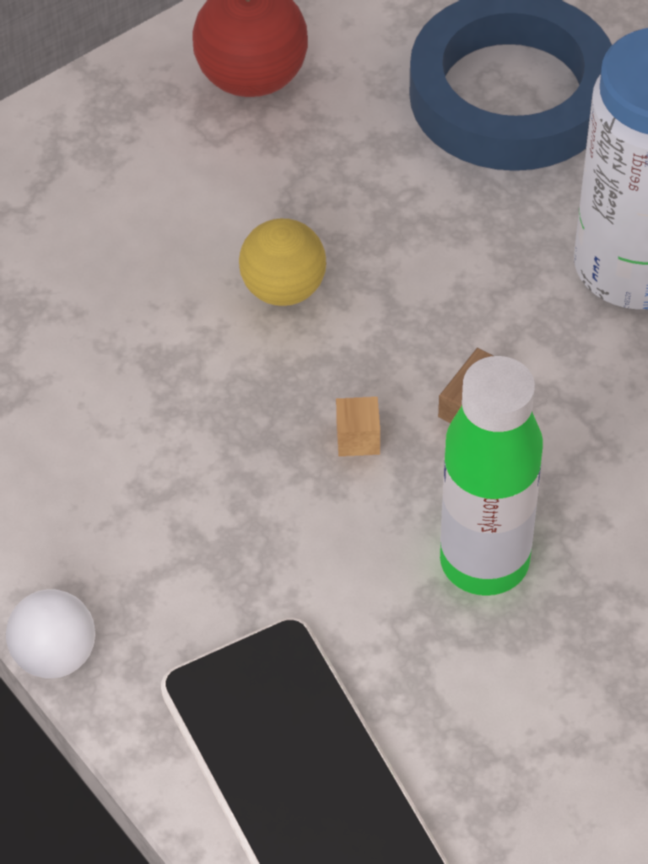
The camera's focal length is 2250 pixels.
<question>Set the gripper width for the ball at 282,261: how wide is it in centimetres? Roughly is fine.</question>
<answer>4</answer>
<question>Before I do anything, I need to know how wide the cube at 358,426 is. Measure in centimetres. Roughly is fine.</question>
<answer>2</answer>
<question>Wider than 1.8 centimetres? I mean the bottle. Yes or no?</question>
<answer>yes</answer>
